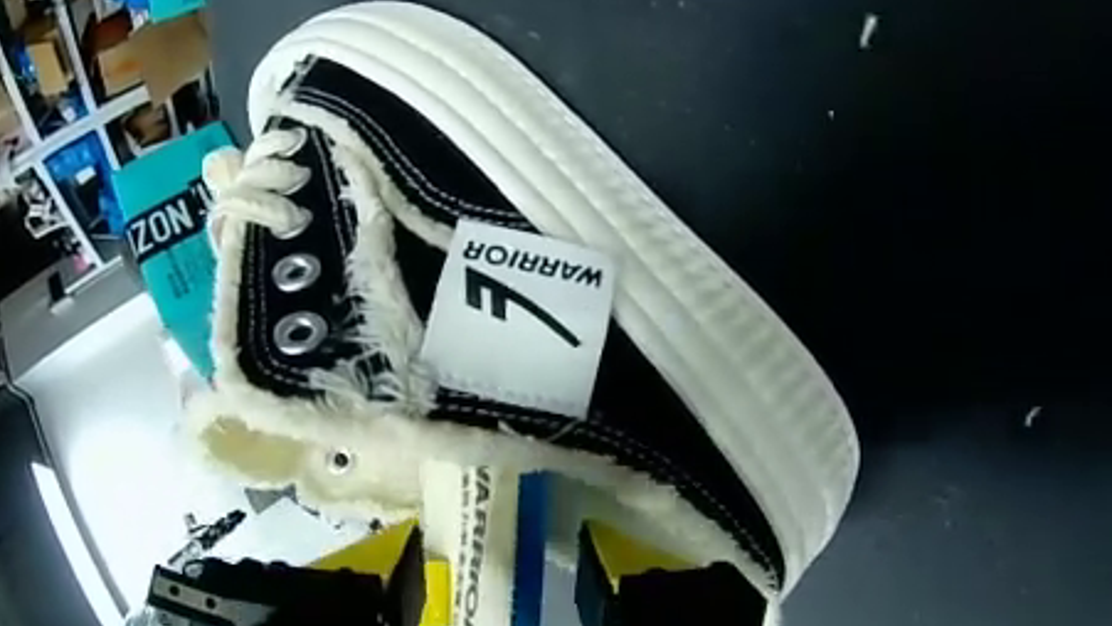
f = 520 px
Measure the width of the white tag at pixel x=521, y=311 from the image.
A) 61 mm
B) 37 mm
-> B) 37 mm
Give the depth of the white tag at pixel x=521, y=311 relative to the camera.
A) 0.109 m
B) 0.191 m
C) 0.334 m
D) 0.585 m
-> A) 0.109 m
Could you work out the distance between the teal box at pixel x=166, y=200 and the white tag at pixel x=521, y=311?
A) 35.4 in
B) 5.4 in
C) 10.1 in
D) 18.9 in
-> D) 18.9 in
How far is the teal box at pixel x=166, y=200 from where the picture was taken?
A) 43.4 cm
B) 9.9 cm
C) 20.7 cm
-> A) 43.4 cm
